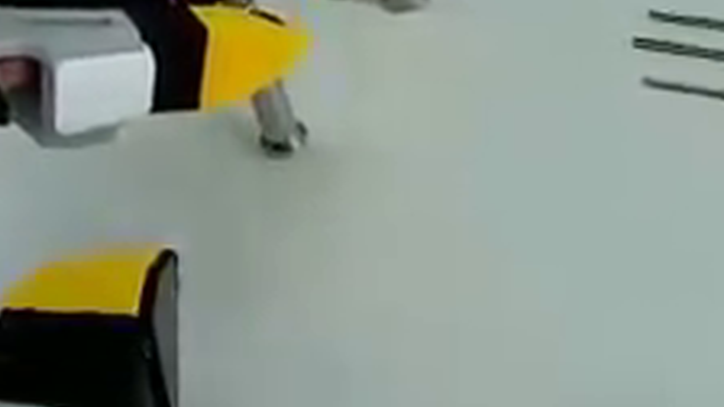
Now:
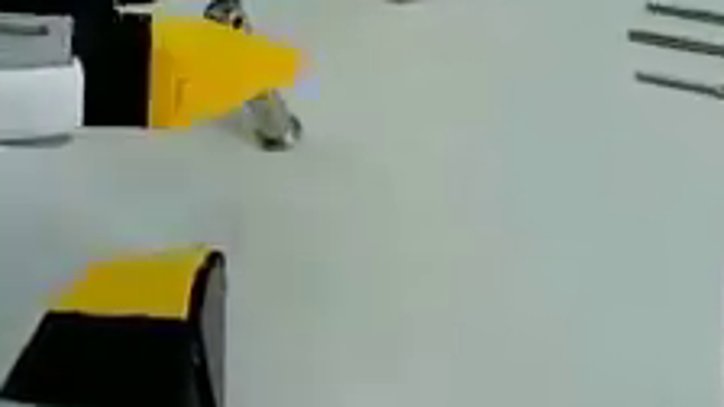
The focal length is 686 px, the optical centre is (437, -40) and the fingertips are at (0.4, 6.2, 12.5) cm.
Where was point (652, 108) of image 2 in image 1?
[659, 114]
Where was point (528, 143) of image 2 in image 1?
[543, 147]
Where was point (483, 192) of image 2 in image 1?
[502, 194]
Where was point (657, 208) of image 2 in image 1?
[678, 210]
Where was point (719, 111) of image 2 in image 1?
out of view
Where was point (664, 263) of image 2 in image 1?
[674, 268]
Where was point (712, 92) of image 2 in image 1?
[721, 95]
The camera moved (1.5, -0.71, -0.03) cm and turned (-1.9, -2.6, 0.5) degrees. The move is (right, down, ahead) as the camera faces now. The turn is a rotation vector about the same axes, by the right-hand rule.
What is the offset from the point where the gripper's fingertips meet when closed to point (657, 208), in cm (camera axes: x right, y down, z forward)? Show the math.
In image 1: (678, 210)
Lens distortion: large, but it has little effect on this depth
Without the rotation = (678, 210) rotated by (1.9, 2.6, -0.5) degrees = (713, 186)
Disparity in x = 713 - 657 = 56 px
Pixels from centre = 713 - 437 = 276 px
Depth = (focal length · move right - pixels from centre · move ahead) / disparity = (686 · 1.5 - 276 · (-0.03)) / 56 = (1029 - (-8.28)) / 56 = 1037.28 / 56 = 18.5 cm
Right of the camera ≈ 6.5 cm
Down from the camera ≈ 7.3 cm
Offset = (right, down, depth) - fingertips = (6.5, 7.3, 18.5) - (0.4, 6.2, 12.5) = (6.1, 1.1, 6.0) cm
Between the fingers? no
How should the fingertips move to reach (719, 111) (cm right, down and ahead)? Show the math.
In image 1: out of view, so can't triangulate
Depth ≈ 22.4 cm
Right of the camera ≈ 9.9 cm
Down from the camera ≈ 5.3 cm
Offset = (right, down, depth) - fingertips = (9.9, 5.3, 22.4) - (0.4, 6.2, 12.5) = (9.5, -0.9, 9.9) cm
Between the fingers? no
